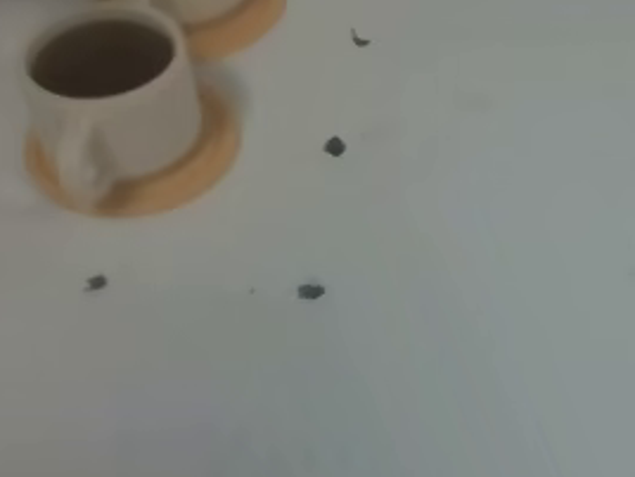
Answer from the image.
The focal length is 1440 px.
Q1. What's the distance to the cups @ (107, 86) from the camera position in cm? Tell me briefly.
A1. It's roughly 49.5 cm from the lens.

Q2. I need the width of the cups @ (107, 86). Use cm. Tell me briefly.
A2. About 5.6 cm.

